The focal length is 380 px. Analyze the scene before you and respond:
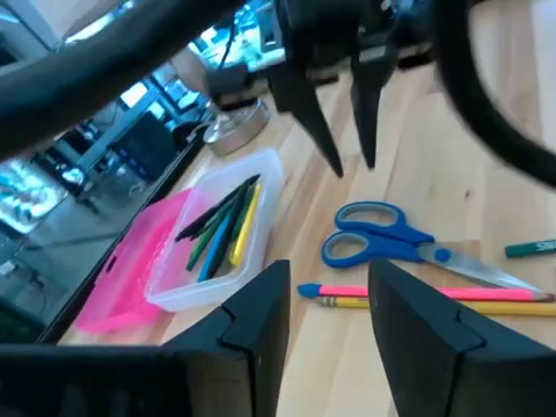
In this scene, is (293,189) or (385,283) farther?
(293,189)

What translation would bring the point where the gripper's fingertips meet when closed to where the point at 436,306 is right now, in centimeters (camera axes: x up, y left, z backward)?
(0.1, -1.6, 3.6)

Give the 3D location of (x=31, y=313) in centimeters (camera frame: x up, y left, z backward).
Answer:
(-77.3, 180.8, -282.1)

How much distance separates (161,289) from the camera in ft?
1.384

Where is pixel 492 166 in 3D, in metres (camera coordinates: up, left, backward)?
(0.036, -0.183, -0.309)

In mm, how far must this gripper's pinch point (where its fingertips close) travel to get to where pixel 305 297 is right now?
222

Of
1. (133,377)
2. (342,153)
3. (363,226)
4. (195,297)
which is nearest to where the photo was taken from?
(133,377)

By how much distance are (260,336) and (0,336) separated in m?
3.129

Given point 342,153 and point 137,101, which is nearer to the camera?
point 342,153

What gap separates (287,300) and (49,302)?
345.1 cm

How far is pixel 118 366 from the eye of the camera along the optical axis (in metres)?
0.035

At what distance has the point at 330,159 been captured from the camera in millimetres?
280

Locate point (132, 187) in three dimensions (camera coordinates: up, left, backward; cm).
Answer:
(20.7, 140.5, -371.1)

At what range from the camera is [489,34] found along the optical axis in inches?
18.10

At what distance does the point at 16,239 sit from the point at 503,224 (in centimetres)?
352.9

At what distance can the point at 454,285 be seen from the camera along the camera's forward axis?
0.255 metres

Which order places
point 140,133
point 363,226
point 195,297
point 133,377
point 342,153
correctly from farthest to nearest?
point 140,133 → point 342,153 → point 195,297 → point 363,226 → point 133,377

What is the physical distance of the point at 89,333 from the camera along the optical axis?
1.631 feet

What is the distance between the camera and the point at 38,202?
11.919 feet

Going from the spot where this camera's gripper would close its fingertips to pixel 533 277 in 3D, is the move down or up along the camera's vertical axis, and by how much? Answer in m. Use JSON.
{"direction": "down", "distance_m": 0.024}

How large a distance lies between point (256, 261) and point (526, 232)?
23.3 centimetres

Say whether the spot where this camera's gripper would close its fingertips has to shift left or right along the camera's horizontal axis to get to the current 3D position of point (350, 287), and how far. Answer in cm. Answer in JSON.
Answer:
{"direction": "right", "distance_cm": 4.4}

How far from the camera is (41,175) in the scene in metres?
3.640

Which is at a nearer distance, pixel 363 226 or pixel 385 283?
pixel 385 283

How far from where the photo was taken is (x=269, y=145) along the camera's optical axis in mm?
598

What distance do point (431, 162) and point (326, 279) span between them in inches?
6.04

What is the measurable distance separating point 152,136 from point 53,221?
4.059 ft
